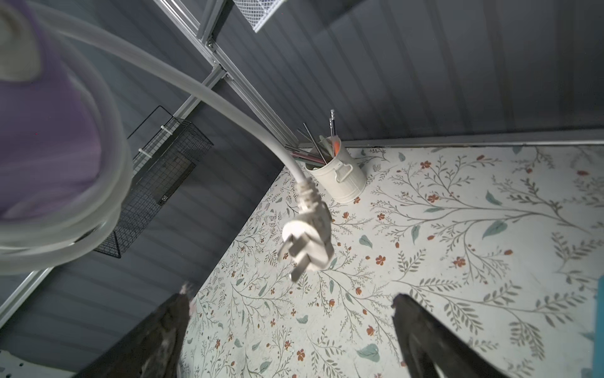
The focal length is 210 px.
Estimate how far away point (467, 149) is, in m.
0.363
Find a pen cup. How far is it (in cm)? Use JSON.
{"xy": [340, 176], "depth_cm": 43.5}
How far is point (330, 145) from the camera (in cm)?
47.4
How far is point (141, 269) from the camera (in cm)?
66.8
